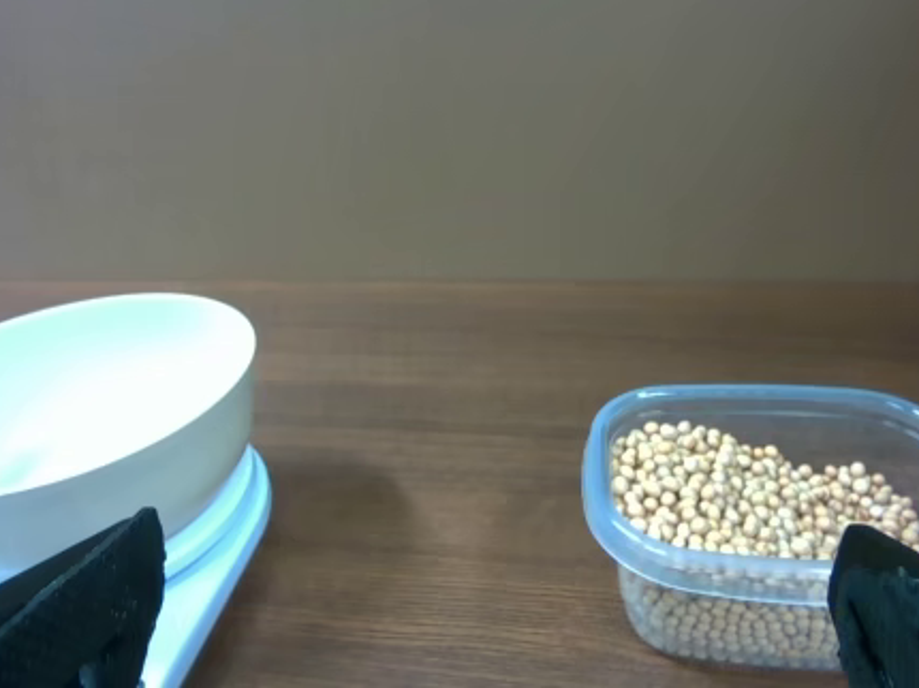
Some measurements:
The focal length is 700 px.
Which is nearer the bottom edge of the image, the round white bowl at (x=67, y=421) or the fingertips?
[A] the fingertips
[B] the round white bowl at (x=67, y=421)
A

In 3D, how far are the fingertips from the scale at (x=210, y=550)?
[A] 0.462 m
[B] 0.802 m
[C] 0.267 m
C

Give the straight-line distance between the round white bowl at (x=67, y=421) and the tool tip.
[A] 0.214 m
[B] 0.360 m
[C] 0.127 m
B

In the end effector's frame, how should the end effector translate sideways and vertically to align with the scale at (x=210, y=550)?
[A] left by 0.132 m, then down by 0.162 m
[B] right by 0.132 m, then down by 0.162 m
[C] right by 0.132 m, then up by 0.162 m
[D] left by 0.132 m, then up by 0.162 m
A

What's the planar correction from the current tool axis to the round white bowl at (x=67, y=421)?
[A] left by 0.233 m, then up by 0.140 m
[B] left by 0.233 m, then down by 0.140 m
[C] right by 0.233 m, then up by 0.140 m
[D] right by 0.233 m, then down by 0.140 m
B

